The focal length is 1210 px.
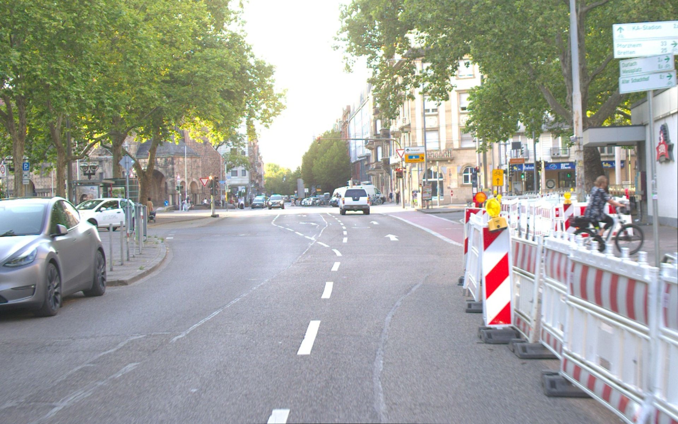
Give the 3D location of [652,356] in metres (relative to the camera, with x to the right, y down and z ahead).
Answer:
(1.89, 0.89, 7.26)

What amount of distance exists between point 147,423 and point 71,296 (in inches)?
337

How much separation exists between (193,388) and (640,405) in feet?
12.2

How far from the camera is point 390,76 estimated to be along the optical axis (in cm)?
5692

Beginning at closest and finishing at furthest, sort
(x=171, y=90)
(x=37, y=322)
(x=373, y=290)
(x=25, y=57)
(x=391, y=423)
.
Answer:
(x=391, y=423), (x=37, y=322), (x=373, y=290), (x=25, y=57), (x=171, y=90)

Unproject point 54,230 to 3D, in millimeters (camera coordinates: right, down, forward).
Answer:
(-3871, 318, 16587)

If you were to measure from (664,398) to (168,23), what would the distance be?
65162 mm

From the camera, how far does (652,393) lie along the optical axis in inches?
286

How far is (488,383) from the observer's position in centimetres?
998

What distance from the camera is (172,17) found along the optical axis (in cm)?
6844

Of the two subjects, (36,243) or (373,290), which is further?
(373,290)

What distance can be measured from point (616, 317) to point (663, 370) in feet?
3.37

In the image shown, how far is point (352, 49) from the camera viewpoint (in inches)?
2126

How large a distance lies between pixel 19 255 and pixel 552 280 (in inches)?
297

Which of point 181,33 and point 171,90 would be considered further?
point 181,33

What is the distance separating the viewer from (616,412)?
7.85 metres

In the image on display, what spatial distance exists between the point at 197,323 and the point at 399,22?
3453 cm

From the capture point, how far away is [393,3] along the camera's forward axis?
4799cm

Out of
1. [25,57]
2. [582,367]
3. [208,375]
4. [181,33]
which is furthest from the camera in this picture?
[181,33]

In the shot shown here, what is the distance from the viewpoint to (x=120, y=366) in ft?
36.3

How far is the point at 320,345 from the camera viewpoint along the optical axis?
12424mm

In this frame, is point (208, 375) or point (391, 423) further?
point (208, 375)

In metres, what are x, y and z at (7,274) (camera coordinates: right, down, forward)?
(-4.14, 0.84, 15.22)
